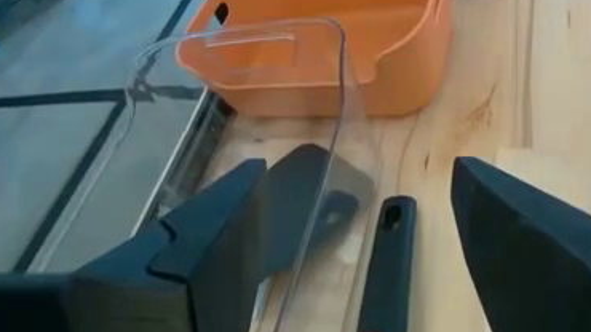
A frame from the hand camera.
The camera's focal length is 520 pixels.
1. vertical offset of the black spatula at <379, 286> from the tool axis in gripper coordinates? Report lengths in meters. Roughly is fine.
Down 0.14 m.
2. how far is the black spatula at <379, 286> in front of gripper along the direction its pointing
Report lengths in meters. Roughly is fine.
Approximately 0.13 m.
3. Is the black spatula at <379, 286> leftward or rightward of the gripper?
Right.
